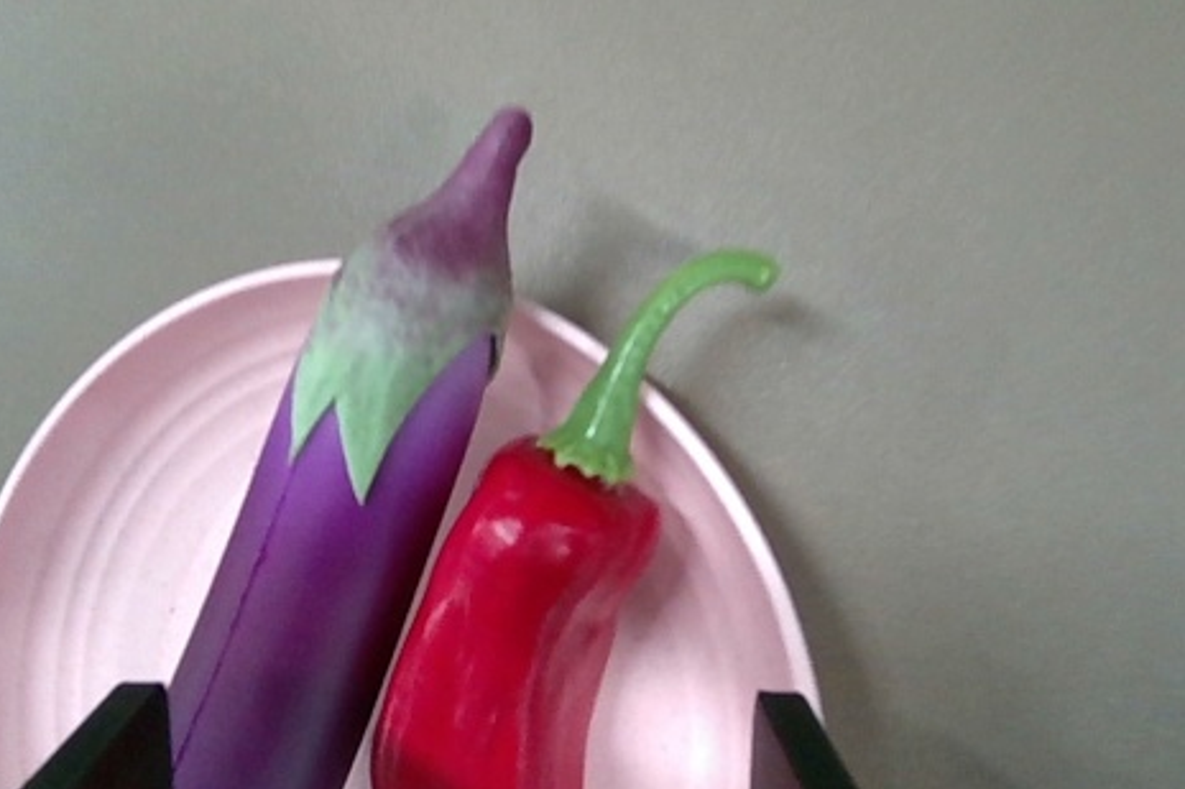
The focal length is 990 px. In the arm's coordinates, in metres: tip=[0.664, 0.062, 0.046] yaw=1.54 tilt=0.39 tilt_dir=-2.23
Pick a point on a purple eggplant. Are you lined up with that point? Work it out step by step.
Purple eggplant: pixel (340, 568)
Where the gripper would land: (471, 742)
Offset right in the picture ≈ -0.021 m
Offset up in the picture ≈ 0.030 m
Picture right, in the arm's axes = (cos(yaw), sin(yaw)) = (cos(1.54), sin(1.54)) = (0.031, 1.000)
Picture up, in the arm's axes = (-sin(yaw), cos(yaw)) = (-1.000, 0.031)
Move = offset right * picture right + offset up * picture up = -0.021 * (0.031, 1.000) + 0.030 * (-1.000, 0.031) = (-0.031, -0.020) m
Goal = tip + move = (0.664, 0.062) + (-0.031, -0.020) = (0.633, 0.042) m
Distance to move = sqrt((-0.031)^2 + (-0.020)^2) = 0.037 m
Lined up (within 0.02 m)? 0.037 >= 0.02, so no
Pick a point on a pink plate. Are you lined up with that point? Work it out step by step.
Pink plate: pixel (111, 517)
Where the gripper would land: (471, 742)
Offset right in the picture ≈ -0.106 m
Offset up in the picture ≈ 0.040 m
Picture right, in the arm's axes = (cos(yaw), sin(yaw)) = (cos(1.54), sin(1.54)) = (0.031, 1.000)
Picture up, in the arm's axes = (-sin(yaw), cos(yaw)) = (-1.000, 0.031)
Move = offset right * picture right + offset up * picture up = -0.106 * (0.031, 1.000) + 0.040 * (-1.000, 0.031) = (-0.043, -0.105) m
Goal = tip + move = (0.664, 0.062) + (-0.043, -0.105) = (0.621, -0.043) m
Distance to move = sqrt((-0.043)^2 + (-0.105)^2) = 0.113 m
Lined up (within 0.02 m)? 0.113 >= 0.02, so no
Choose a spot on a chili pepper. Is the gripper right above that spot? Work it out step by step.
Chili pepper: pixel (504, 683)
Where the gripper would land: (471, 742)
Offset right in the picture ≈ 0.006 m
Offset up in the picture ≈ 0.010 m
Picture right, in the arm's axes = (cos(yaw), sin(yaw)) = (cos(1.54), sin(1.54)) = (0.031, 1.000)
Picture up, in the arm's axes = (-sin(yaw), cos(yaw)) = (-1.000, 0.031)
Move = offset right * picture right + offset up * picture up = 0.006 * (0.031, 1.000) + 0.010 * (-1.000, 0.031) = (-0.010, 0.006) m
Goal = tip + move = (0.664, 0.062) + (-0.010, 0.006) = (0.654, 0.068) m
Distance to move = sqrt((-0.010)^2 + 0.006^2) = 0.012 m
Lined up (within 0.02 m)? 0.012 < 0.02, so yes
